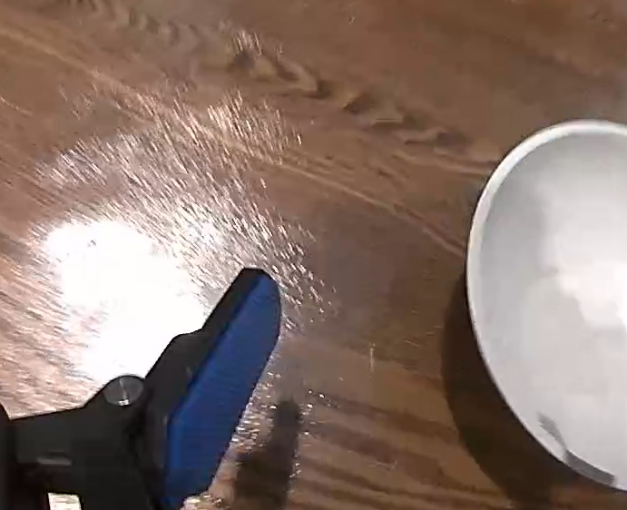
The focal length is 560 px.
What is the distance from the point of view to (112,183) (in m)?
0.202

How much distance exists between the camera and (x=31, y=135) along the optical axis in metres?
0.201

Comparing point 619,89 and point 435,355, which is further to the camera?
point 619,89

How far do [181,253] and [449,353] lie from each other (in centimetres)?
10.3

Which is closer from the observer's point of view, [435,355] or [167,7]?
[435,355]

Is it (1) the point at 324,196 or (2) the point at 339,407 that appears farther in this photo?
(1) the point at 324,196

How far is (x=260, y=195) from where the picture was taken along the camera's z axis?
0.212m

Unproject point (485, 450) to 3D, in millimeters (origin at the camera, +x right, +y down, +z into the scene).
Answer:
(58, 74, 189)

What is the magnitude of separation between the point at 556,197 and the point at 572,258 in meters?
0.029

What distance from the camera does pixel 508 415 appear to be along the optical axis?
0.643ft

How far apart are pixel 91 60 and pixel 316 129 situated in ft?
0.341

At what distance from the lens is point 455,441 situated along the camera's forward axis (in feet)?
0.622

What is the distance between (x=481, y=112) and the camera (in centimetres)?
24.7

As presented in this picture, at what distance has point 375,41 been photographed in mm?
250

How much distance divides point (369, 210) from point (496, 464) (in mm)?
109

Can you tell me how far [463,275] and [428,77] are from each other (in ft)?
0.321

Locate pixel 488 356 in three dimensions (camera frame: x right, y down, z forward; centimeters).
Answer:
(4.6, 2.9, 14.6)

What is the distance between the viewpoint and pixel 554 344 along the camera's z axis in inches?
7.78

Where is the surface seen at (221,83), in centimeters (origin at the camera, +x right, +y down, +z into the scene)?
(-4.1, -7.0, 22.6)

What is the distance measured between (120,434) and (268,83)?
181 millimetres

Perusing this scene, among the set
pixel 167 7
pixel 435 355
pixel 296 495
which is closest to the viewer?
pixel 296 495

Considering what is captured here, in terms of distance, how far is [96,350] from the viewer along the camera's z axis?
0.590ft

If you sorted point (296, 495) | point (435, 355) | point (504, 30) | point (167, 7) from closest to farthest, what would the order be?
point (296, 495), point (435, 355), point (167, 7), point (504, 30)
